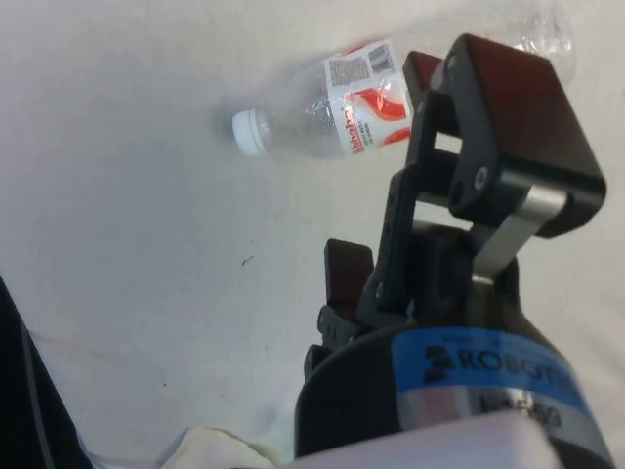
Question: Tell me how far into the scene the point at (x=30, y=83) sits, measured from the camera. (in centimetres) Answer in JSON.
Answer: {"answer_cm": 43.3}

Question: What's the range from the camera to the bottle at pixel (x=342, y=103)? (in centimetres) Answer in JSON.
Answer: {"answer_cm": 38.3}

Question: Which is the more distant of the point at (x=0, y=243) and the point at (x=119, y=388)? Answer in JSON.
Answer: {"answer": "point at (x=119, y=388)"}

Question: depth of the point at (x=202, y=273) relative to the point at (x=167, y=90), how much more
(in centimetres) Answer in JSON.
Answer: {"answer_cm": 12.2}

Question: How far away does the point at (x=530, y=295) sit from the point where this was shot? (in centimetres) Answer in JSON.
Answer: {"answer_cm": 59.4}

